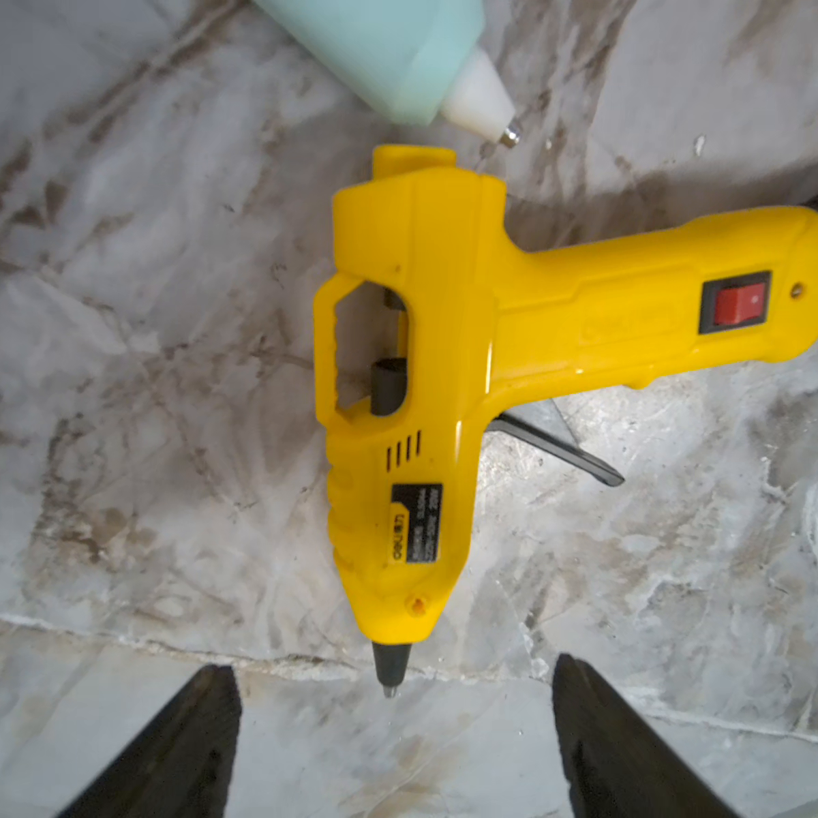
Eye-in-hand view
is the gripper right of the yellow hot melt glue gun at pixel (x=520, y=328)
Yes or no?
no
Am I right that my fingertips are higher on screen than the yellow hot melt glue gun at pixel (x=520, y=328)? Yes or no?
No.
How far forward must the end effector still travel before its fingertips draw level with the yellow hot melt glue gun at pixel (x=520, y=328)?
Approximately 0.030 m.
